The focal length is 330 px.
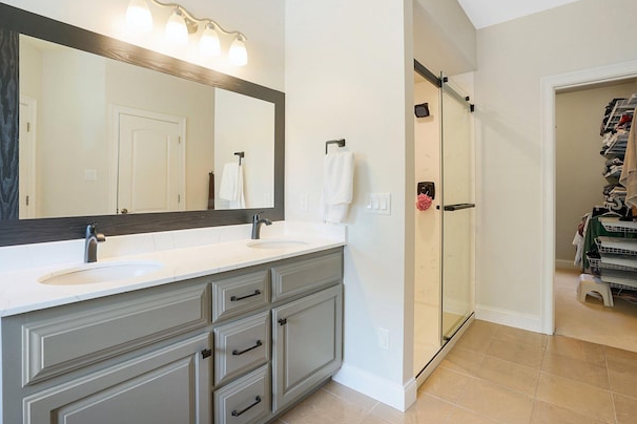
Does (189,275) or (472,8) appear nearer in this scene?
(189,275)

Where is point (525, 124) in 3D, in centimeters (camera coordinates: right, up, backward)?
(170, 72, -269)

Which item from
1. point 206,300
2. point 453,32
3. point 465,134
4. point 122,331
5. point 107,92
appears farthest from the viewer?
point 465,134

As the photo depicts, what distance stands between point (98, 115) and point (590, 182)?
5.81 metres

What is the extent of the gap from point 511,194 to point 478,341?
1250 millimetres

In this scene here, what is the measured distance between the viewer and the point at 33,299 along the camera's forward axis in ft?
2.93

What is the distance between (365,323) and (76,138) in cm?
169

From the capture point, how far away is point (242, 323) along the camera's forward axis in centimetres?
140

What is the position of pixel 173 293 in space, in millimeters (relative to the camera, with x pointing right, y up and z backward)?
(-516, -291, -1174)

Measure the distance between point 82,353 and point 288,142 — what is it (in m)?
1.64

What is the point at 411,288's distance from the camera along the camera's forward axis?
1810 millimetres

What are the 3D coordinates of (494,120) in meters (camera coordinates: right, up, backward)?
(1.53, 0.80, -2.85)

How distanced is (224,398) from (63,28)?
1.65 metres

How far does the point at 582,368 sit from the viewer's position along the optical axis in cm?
210

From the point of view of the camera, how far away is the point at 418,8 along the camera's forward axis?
189cm

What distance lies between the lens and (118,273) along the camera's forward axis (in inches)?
55.8

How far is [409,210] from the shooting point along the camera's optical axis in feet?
5.77

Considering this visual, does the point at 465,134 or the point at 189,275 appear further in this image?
the point at 465,134

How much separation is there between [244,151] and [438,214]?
1.52m

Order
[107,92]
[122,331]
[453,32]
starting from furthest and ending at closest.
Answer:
[453,32]
[107,92]
[122,331]

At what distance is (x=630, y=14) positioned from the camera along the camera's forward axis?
229cm

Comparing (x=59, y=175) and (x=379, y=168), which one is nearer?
(x=59, y=175)

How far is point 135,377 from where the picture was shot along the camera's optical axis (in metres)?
1.08
